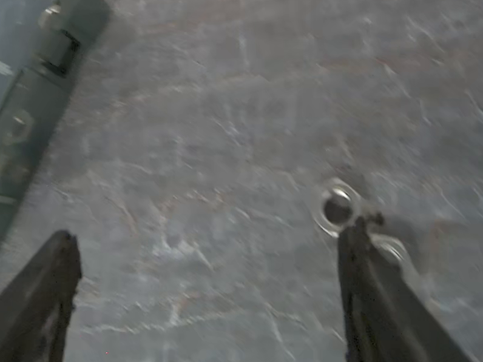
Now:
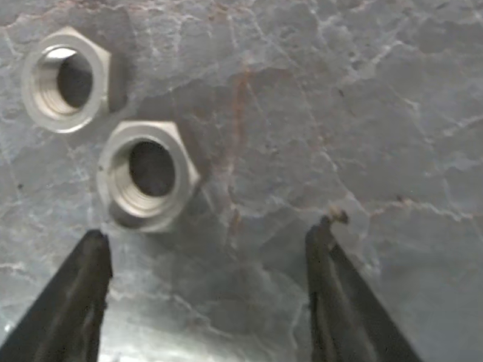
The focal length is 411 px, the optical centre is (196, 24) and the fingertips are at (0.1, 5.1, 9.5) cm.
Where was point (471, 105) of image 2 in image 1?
out of view
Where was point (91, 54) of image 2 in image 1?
[353, 197]
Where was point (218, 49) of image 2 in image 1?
[420, 205]
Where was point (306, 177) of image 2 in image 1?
[480, 291]
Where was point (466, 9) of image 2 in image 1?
out of view
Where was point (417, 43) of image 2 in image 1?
out of view
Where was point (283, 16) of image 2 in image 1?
[459, 192]
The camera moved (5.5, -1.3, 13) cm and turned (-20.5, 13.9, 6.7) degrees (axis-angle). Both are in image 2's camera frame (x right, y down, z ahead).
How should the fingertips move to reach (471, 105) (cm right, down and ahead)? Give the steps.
In image 1: out of view, so can't triangulate
Depth by eye: about 9.7 cm
Right of the camera = (x - centre x) * depth / focal length = (471 - 196) * 9.7 / 411 = 6.5 cm
Down from the camera = (y - centre y) * depth / focal length = (105 - 24) * 9.7 / 411 = 1.9 cm
From the fingertips = (right, down, depth) - fingertips = (6.5, 1.9, 9.7) - (0.1, 5.1, 9.5) = (6.4, -3.2, 0.2) cm
Would closing now pinch that exact spot? no
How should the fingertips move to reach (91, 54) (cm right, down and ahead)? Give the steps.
In image 1: (353, 197)
Lens distortion: small
With the camera's turn undone = (353, 197) rotated by (20.5, -13.9, -6.7) degrees = (247, 24)
Disparity in x = 247 - 91 = 156 px
Pixels from centre = 247 - 196 = 51 px
Depth = (focal length * move right - pixels from centre * move ahead) / disparity = (411 * 5.5 - 51 * 13) / 156 = (2260.5 - 663) / 156 = 1597.5 / 156 = 10.2 cm
Right of the camera = (x - centre x) * depth / focal length = (91 - 196) * 10.2 / 411 = -2.6 cm
Down from the camera = (y - centre y) * depth / focal length = (54 - 24) * 10.2 / 411 = 0.7 cm
From the fingertips = (right, down, depth) - fingertips = (-2.6, 0.7, 10.2) - (0.1, 5.1, 9.5) = (-2.7, -4.4, 0.7) cm
Would closing now pinch that exact spot? no
